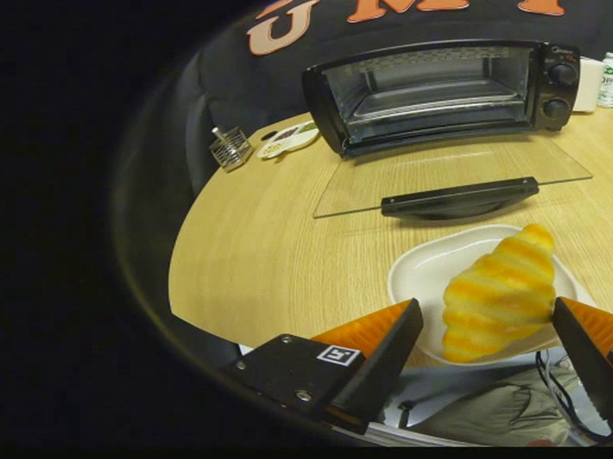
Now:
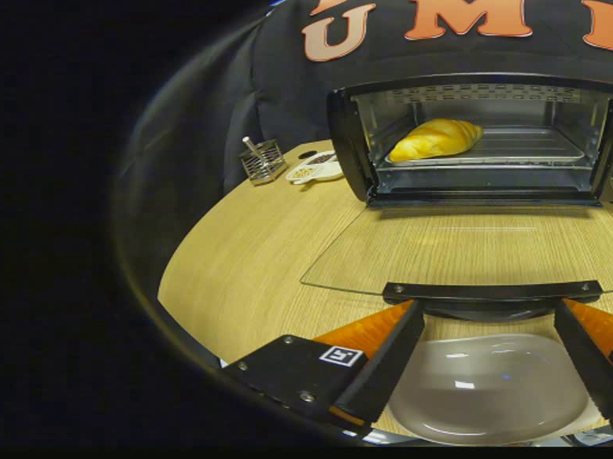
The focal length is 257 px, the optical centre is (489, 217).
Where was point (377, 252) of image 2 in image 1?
[360, 188]
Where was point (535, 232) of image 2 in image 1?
[485, 155]
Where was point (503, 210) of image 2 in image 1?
[456, 143]
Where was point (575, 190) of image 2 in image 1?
[513, 120]
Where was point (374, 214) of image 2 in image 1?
[350, 163]
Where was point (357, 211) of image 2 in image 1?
[334, 164]
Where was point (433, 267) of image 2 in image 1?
[409, 190]
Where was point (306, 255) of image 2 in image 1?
[298, 207]
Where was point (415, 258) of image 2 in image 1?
[393, 186]
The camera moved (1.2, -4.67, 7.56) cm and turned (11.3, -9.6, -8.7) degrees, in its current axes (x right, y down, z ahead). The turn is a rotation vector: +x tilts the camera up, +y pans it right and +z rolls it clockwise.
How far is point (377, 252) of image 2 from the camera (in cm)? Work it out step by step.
Same point in image 1: (360, 188)
Lens distortion: too large to triangulate
Estimated depth ~ 27.3 cm
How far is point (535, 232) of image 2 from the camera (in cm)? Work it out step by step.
Same point in image 1: (485, 155)
Lens distortion: too large to triangulate
Estimated depth ~ 30.3 cm
